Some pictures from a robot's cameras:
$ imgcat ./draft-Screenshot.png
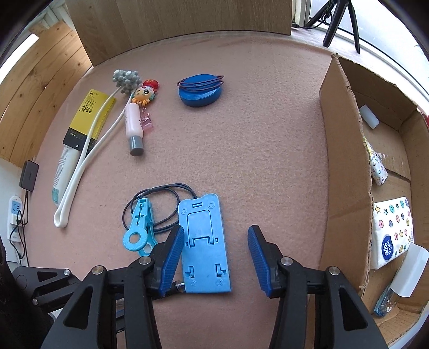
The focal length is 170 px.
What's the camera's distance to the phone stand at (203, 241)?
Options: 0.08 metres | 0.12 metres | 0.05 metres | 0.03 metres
0.12 metres

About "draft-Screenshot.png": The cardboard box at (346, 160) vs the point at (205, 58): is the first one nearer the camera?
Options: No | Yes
Yes

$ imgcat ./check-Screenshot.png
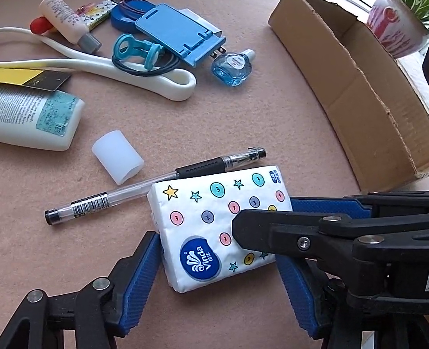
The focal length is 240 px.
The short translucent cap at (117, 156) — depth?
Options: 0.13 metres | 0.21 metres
0.13 metres

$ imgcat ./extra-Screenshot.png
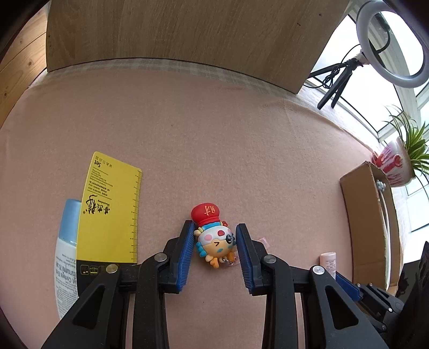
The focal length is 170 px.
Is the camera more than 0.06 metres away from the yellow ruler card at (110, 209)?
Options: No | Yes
Yes

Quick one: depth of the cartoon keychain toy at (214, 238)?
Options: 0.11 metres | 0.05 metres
0.11 metres

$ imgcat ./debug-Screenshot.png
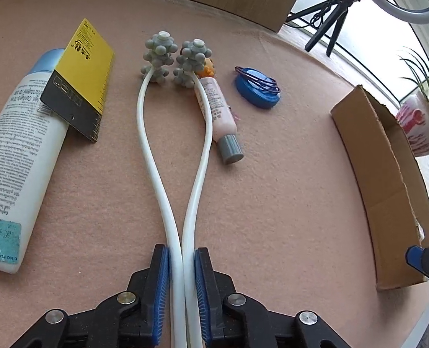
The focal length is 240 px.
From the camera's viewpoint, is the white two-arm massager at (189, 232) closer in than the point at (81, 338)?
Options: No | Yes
No

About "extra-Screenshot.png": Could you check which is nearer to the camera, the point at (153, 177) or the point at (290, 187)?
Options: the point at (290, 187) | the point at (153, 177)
the point at (153, 177)

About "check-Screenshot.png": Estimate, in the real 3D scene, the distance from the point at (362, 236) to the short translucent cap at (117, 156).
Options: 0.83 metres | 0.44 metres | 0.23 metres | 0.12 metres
0.12 metres

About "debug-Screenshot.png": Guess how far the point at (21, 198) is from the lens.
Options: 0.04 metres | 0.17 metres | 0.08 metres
0.08 metres

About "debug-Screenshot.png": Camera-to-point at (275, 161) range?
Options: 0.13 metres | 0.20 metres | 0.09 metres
0.20 metres

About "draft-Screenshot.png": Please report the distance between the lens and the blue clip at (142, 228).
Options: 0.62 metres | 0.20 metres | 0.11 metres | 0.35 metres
0.11 metres

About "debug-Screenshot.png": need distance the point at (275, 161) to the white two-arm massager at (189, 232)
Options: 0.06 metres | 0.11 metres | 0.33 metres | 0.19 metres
0.11 metres

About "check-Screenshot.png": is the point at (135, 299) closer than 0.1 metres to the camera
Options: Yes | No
Yes

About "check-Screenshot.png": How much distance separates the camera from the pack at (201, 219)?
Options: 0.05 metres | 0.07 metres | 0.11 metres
0.11 metres

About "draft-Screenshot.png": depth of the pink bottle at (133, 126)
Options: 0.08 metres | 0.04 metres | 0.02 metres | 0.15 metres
0.15 metres

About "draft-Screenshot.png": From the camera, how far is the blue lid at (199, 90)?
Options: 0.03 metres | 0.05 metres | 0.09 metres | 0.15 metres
0.15 metres

